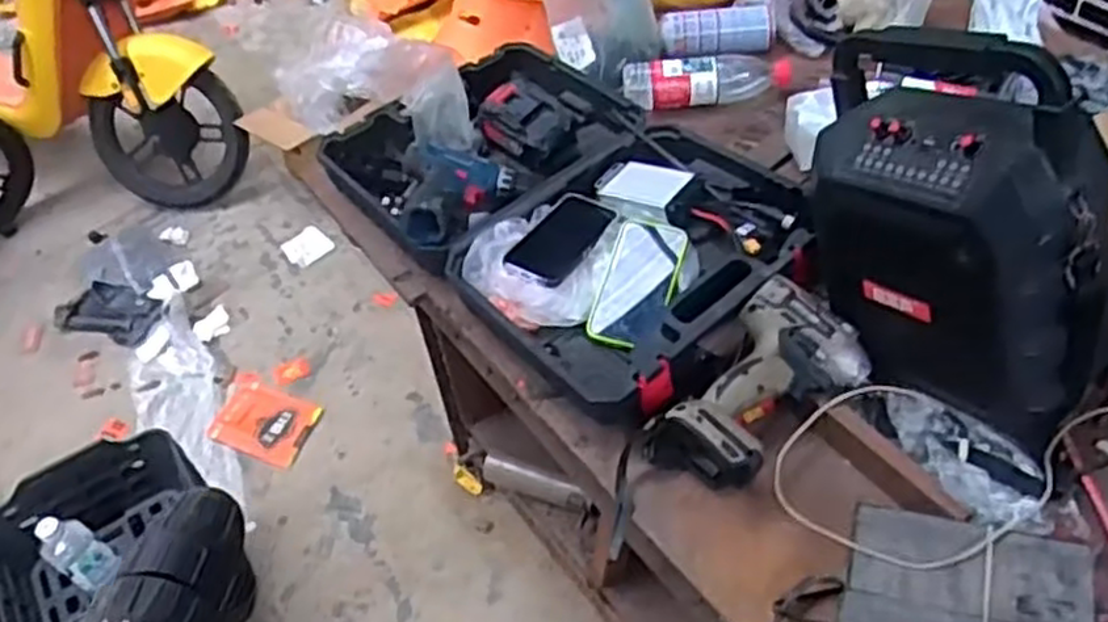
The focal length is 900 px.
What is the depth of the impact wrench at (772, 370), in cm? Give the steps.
Edges: (827, 304), (697, 475)
Actual span parallel to the image plane ≈ 19.9 cm
Span in the image = √((827 - 697)² + (475 - 304)²) = 215 px
Distance = focal length × actual span / span in the image = 900 × 19.9 / 215 = 83.3 cm
